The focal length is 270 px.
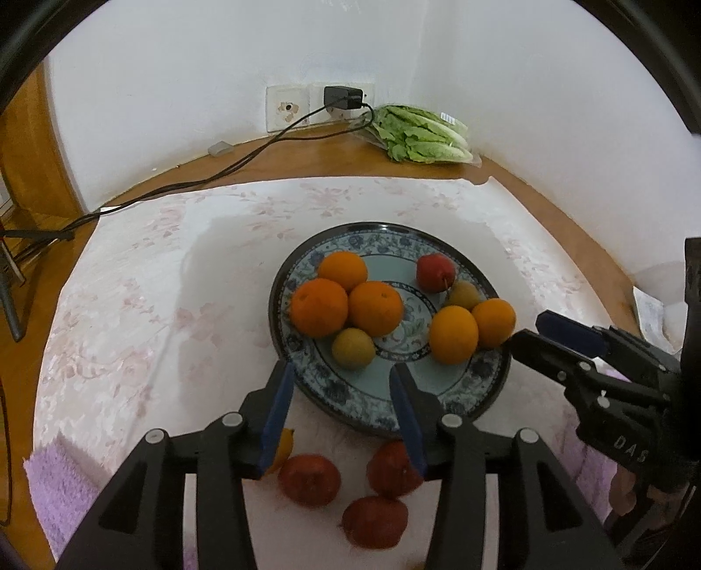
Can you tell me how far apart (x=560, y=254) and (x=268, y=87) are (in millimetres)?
511

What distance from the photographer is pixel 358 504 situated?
3.92 inches

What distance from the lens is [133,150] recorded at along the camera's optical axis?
0.251 metres

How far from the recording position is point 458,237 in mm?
261

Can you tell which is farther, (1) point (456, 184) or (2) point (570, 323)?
(1) point (456, 184)

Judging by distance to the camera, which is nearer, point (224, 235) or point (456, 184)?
point (224, 235)

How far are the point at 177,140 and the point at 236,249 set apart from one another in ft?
0.857

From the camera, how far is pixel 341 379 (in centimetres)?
15.4

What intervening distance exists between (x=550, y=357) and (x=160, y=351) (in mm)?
236

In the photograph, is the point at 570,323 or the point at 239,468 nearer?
the point at 239,468

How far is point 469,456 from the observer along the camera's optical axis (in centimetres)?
5.7

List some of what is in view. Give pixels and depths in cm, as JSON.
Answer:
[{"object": "plate", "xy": [460, 395], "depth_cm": 15.2}]

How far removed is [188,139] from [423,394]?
1.442 feet

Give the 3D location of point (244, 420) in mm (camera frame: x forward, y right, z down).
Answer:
(74, -30, 38)

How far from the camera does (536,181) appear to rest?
0.439 meters

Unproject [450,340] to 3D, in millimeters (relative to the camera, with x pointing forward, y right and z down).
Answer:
(152, 67, 25)

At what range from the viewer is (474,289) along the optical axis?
0.594 ft

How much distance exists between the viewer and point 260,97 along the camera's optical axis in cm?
33.8
